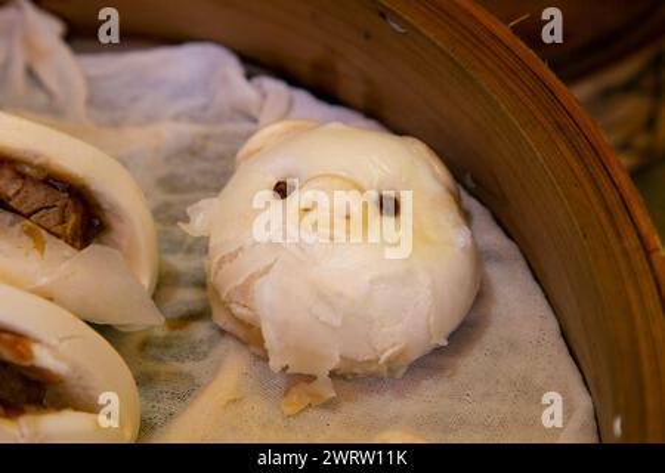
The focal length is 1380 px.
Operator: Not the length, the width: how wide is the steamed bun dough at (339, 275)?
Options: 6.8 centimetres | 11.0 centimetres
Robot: 6.8 centimetres
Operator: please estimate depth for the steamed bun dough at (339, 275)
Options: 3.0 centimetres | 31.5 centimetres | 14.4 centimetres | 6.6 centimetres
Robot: 31.5 centimetres
